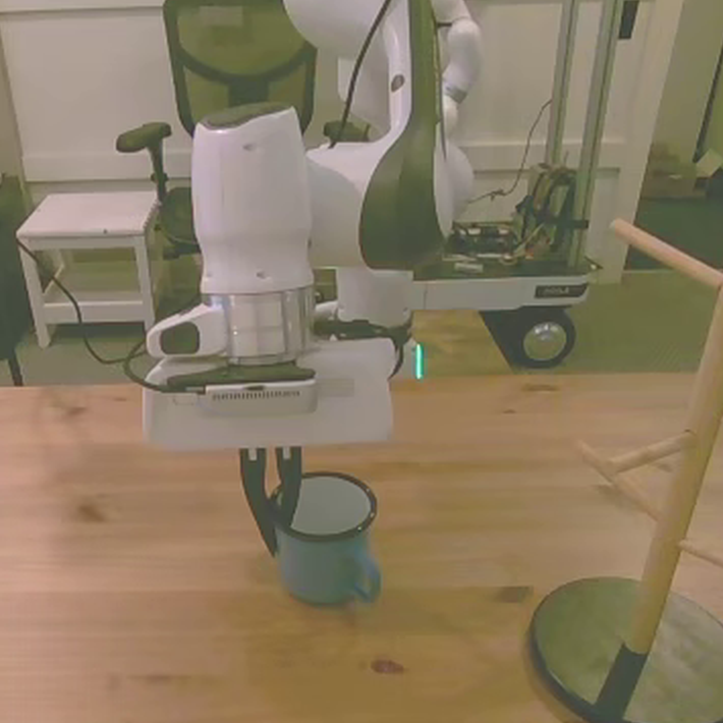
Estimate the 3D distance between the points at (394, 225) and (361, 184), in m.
0.04
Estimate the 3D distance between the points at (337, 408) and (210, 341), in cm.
11.2
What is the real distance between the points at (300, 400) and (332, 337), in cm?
5.5
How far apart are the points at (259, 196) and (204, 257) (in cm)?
6.6
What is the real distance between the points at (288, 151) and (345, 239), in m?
0.09
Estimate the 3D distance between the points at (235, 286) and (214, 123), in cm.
11.3
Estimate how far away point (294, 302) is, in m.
0.58
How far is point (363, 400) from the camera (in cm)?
61.7
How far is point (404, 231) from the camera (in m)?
0.59
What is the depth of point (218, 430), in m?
0.64
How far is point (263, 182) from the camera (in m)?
0.55
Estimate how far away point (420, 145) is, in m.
0.60
